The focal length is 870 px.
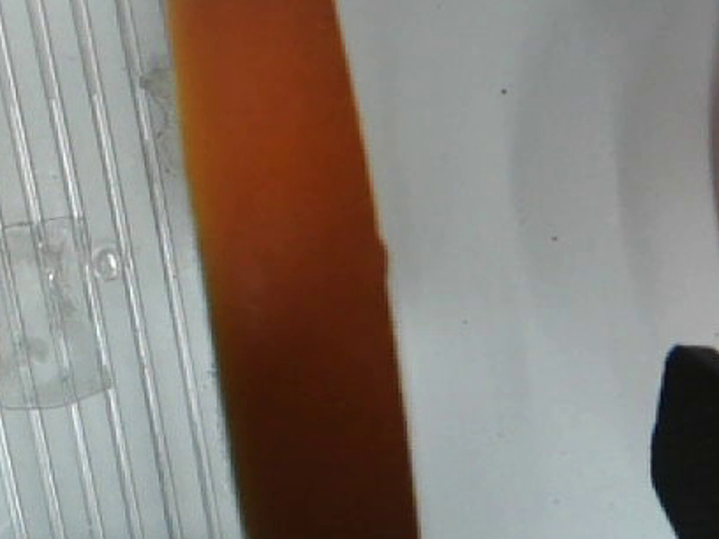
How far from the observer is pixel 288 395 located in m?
0.084

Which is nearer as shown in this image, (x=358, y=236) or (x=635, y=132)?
(x=358, y=236)

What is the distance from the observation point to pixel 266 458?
8.6cm

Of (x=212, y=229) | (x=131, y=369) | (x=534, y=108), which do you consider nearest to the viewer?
(x=212, y=229)

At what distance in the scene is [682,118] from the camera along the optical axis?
21.5 cm

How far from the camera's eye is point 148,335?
0.233 metres

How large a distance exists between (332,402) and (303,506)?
0.036 ft

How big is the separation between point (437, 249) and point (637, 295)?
5.1cm

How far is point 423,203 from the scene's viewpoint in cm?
22.3

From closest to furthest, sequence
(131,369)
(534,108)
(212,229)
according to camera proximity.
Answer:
(212,229) → (534,108) → (131,369)

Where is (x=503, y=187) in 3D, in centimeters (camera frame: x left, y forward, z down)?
(-3.6, 22.1, -2.1)

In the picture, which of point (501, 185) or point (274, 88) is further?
point (501, 185)

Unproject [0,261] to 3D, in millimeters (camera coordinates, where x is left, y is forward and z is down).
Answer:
(95, 228, -2)

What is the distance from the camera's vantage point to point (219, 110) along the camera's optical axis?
0.082m

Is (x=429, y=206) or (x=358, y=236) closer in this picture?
(x=358, y=236)

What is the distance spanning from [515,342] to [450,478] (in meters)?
0.042

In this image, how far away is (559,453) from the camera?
9.42 inches

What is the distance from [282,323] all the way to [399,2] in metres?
0.147

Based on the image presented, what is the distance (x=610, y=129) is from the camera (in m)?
0.216

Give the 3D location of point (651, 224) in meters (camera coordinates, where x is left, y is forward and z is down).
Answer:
(-0.073, 0.223, -0.012)

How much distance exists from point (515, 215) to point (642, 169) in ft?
0.107

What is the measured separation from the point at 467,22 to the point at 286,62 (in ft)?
0.453

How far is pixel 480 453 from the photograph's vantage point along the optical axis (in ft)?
0.787
